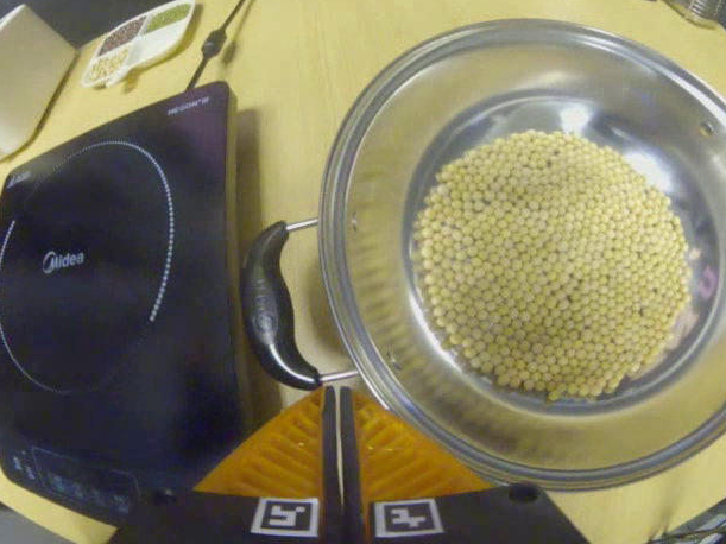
**Question:** Let me know the depth of the black induction cooktop @ (x=101, y=277). Tell me briefly.
**Answer:** The black induction cooktop @ (x=101, y=277) sits 19.3 centimetres from the camera.

**Question:** Estimate depth: point (x=632, y=88). Use a full sentence.
**Answer:** From where the picture was taken, point (x=632, y=88) is about 17.9 centimetres away.

**Question:** Tell me the distance from the viewpoint to point (x=203, y=280). Use a full sentence.
**Answer:** From the look of it, point (x=203, y=280) is 18.9 centimetres from the camera.

**Question:** how far behind point (x=548, y=159), depth-wise, is point (x=242, y=23)? Tell me briefly.
**Answer:** Relative to point (x=548, y=159), point (x=242, y=23) is further back by 10.1 centimetres.

**Question:** Is point (x=317, y=96) less than 20 centimetres away from where the picture was taken? Return a boolean.
**Answer:** false

**Question:** What distance separates point (x=433, y=174) from the camera? Use a full sentence.
**Answer:** In this image, the depth of point (x=433, y=174) is roughly 23.0 centimetres.

**Question:** Give the depth of point (x=317, y=58) relative to the camera. Tell me briefly.
**Answer:** Point (x=317, y=58) lies at roughly 29.1 centimetres from the camera.

